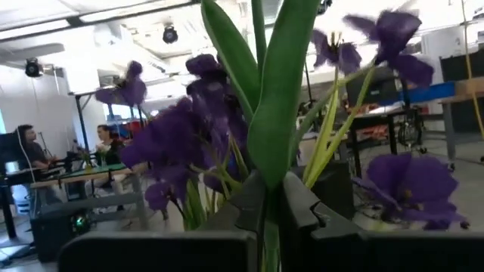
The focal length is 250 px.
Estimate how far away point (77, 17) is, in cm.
246.3
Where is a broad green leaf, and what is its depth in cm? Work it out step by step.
Location: (273, 124)
Edge pixels: (261, 88), (299, 95)
Apparent size = √((299 - 261)² + (95 - 88)²) = 39 px
Actual size ≈ 1.5 cm
Distance = focal length · actual size / apparent size = 250 · 1.5 / 39 = 9.6 cm
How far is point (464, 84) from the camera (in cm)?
309.5
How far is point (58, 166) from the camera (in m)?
3.06
